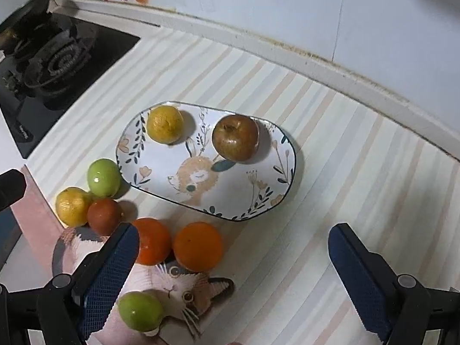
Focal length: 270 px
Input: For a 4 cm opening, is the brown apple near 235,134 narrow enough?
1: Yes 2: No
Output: 2: No
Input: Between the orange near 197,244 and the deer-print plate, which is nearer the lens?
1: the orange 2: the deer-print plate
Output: 1: the orange
